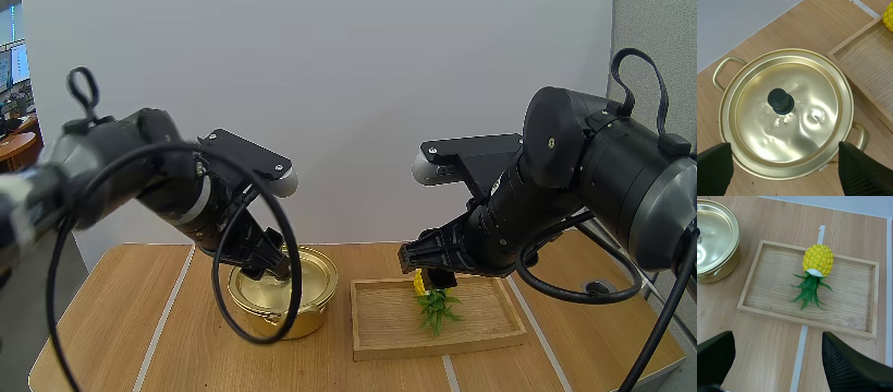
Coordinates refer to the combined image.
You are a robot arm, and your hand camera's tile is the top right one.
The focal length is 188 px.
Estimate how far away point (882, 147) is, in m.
0.268
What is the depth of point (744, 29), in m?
0.358
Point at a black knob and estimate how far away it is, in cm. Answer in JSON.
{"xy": [780, 100], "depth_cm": 20.7}
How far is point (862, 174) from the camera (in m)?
0.078
